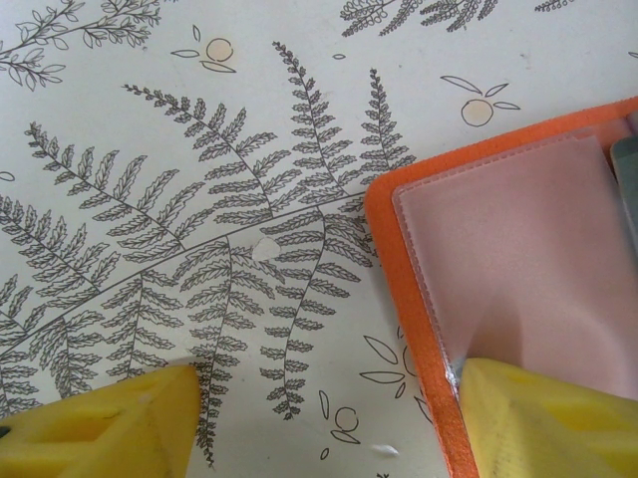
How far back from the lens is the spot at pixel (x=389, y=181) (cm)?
9.8
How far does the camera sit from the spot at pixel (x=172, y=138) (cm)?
10.6
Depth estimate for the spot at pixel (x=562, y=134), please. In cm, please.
9.8
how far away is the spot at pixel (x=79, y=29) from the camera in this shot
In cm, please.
11.0
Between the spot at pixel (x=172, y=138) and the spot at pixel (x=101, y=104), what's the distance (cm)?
2.3
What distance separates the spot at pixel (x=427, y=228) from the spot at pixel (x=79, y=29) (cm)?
11.3
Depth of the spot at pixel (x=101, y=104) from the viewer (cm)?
10.7
